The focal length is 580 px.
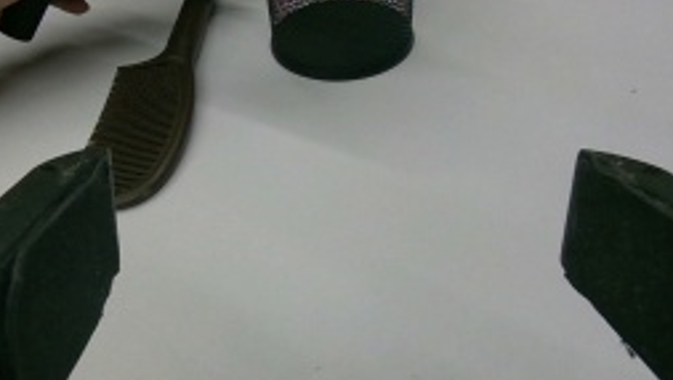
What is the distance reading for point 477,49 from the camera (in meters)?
0.327

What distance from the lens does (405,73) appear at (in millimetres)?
314

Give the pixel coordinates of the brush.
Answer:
[142,123]

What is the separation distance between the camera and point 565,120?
28.0 cm

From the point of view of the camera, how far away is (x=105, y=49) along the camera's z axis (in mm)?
348

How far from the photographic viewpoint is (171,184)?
261 mm

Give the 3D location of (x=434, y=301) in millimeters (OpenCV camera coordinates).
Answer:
(34, 39, 214)

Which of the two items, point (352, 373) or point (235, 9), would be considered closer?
point (352, 373)

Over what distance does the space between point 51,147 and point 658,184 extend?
0.901ft

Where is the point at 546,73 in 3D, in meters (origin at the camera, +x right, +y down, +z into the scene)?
(0.109, -0.062, 0.307)

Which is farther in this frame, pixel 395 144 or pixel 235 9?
pixel 235 9

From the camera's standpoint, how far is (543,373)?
194 mm

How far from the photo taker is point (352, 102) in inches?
11.69

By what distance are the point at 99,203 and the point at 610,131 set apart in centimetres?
24.8

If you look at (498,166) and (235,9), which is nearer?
(498,166)

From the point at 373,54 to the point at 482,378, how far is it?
17.5cm

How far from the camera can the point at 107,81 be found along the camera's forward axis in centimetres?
32.3

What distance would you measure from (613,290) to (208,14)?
1.052 ft
